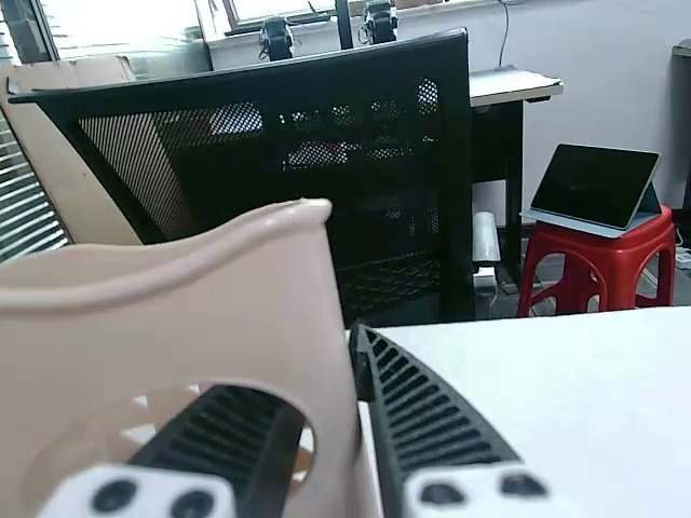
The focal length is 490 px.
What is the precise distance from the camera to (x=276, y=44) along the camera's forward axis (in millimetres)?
976

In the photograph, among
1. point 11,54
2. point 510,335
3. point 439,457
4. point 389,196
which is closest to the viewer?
point 439,457

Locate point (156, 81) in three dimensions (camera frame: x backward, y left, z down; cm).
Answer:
(-42.4, 17.4, -15.4)

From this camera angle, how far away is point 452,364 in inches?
12.13

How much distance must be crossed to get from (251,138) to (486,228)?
1.364 feet

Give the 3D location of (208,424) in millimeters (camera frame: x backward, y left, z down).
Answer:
(-91, 28, 31)

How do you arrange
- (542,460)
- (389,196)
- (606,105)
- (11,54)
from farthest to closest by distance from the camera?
1. (606,105)
2. (11,54)
3. (389,196)
4. (542,460)

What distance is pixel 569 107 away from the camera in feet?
5.49

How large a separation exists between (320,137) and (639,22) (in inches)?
61.27

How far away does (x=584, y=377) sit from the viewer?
28.2 cm

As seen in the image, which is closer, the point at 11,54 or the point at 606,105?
the point at 11,54

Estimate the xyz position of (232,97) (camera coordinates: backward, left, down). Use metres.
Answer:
(-0.423, 0.107, -0.140)

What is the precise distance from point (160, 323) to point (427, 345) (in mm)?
254

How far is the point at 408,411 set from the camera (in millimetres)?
97

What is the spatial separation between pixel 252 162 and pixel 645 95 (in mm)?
1612

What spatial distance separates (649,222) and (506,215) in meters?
0.69

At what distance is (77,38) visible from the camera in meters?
1.15

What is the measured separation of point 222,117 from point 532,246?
0.95 m

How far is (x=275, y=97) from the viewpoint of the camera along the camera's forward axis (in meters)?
0.42

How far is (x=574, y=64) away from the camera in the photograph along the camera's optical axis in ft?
5.31

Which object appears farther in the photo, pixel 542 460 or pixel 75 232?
pixel 75 232

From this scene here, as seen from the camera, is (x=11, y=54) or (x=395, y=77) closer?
(x=395, y=77)

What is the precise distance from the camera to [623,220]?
104.4cm
